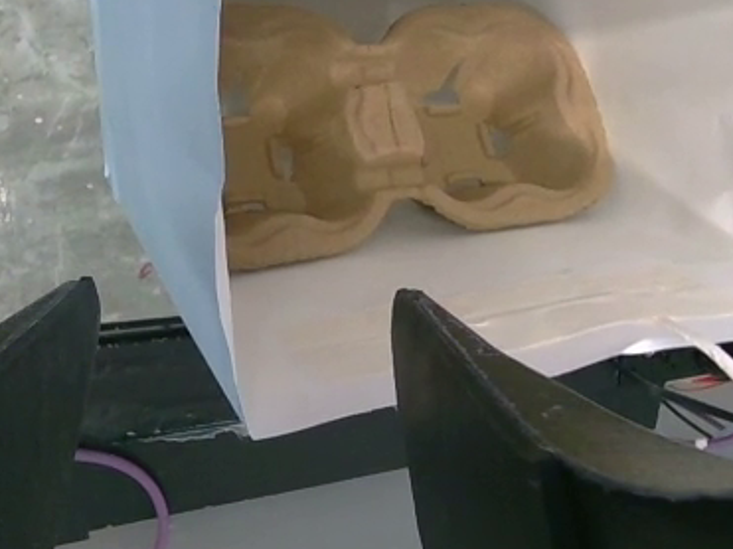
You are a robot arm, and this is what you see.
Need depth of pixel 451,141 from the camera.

15.0 inches

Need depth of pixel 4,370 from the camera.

3.8 inches

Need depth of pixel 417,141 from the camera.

12.7 inches

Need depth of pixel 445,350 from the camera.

4.4 inches

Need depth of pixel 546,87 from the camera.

14.4 inches

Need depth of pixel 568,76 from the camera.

14.4 inches

